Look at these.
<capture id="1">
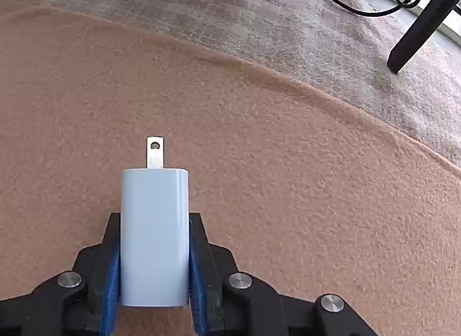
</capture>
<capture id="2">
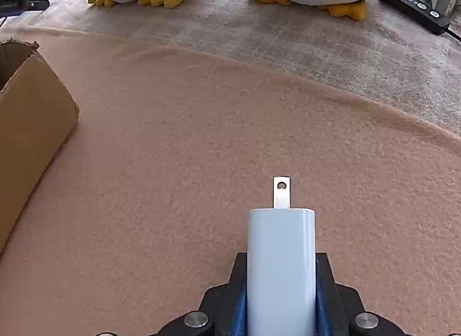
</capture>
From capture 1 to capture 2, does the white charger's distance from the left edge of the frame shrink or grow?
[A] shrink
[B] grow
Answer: [B] grow
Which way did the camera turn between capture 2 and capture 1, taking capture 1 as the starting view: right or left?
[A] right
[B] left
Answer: [B] left
